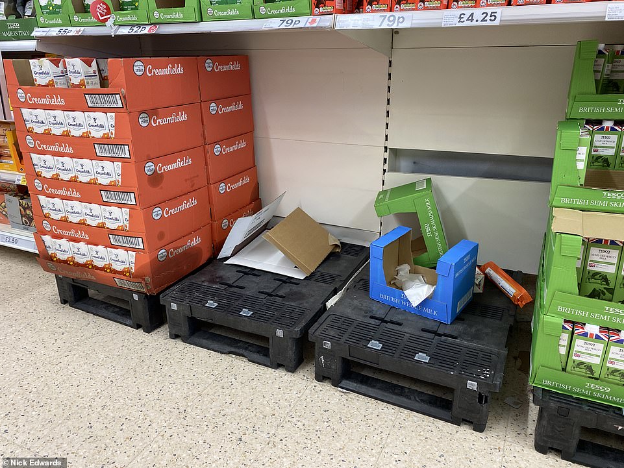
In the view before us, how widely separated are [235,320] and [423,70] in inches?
52.0

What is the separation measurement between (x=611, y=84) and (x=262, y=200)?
1.71 m

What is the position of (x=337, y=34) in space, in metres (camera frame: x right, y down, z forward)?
(0.12, -0.91, 2.19)

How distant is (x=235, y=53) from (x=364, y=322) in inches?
61.0

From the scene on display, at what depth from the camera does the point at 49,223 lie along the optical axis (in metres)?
2.18

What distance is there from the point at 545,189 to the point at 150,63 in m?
1.69

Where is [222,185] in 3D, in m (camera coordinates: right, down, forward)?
(-0.43, -0.23, 2.31)

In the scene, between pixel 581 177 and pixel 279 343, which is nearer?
pixel 581 177

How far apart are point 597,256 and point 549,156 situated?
0.81 m

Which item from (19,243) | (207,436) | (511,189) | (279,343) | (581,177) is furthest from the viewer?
(19,243)

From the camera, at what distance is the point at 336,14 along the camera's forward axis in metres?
1.62

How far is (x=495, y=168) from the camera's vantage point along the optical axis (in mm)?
2167

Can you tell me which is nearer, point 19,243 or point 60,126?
point 60,126

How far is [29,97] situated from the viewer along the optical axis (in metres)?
1.98

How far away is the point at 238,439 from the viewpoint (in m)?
1.48

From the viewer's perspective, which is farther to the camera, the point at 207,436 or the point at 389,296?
the point at 389,296

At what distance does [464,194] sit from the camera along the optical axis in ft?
7.17

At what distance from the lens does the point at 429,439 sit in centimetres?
147

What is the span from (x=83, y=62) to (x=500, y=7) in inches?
59.3

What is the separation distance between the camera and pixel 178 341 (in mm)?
2007

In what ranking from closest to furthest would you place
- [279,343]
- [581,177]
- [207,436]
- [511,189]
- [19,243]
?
[581,177], [207,436], [279,343], [511,189], [19,243]

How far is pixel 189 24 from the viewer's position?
6.13 ft

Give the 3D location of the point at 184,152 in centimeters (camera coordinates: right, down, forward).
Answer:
(-55, -35, 206)
